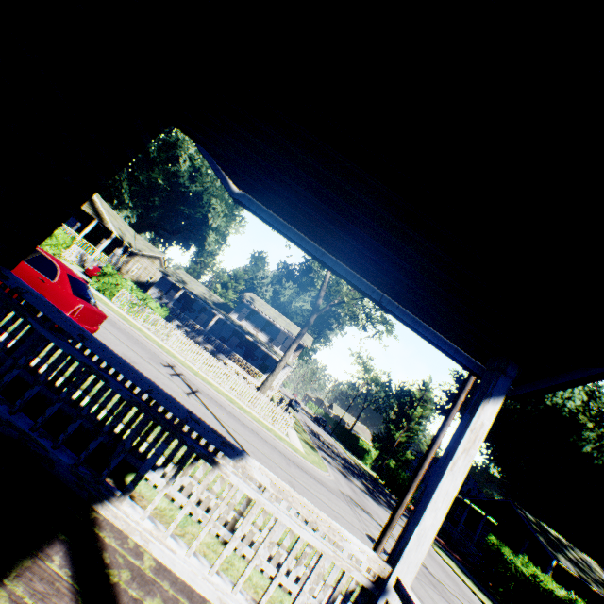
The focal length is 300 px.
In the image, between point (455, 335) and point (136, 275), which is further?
point (136, 275)

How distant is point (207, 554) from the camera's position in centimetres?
480

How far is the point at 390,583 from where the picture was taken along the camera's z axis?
2764mm

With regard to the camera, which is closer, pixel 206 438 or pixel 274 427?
pixel 206 438

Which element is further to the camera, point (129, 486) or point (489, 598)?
point (489, 598)

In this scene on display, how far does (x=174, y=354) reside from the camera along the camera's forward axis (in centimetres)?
1888

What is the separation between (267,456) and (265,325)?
27.1 meters

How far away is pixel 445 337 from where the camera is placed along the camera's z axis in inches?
152

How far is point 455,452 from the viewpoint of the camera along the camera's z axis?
3080 millimetres

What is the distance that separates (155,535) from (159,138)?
255ft

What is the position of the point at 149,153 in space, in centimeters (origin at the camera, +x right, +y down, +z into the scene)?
(-3080, -3004, 6103)

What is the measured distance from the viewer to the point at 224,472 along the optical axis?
2863 millimetres

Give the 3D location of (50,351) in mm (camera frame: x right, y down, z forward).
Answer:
(-4577, 902, 5496)

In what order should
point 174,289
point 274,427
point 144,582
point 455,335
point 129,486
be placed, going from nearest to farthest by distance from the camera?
1. point 144,582
2. point 129,486
3. point 455,335
4. point 274,427
5. point 174,289

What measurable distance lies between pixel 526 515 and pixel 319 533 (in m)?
33.7

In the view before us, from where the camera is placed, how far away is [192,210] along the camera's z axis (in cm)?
6606

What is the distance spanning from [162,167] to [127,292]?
53487mm

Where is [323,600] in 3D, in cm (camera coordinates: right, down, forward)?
(40, 558, 564)

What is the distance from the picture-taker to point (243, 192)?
4.04 m

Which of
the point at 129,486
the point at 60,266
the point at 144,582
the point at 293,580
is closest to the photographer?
the point at 144,582

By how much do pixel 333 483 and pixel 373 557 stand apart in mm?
16023

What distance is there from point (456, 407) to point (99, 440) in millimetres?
8992

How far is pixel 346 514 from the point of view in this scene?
12727 millimetres
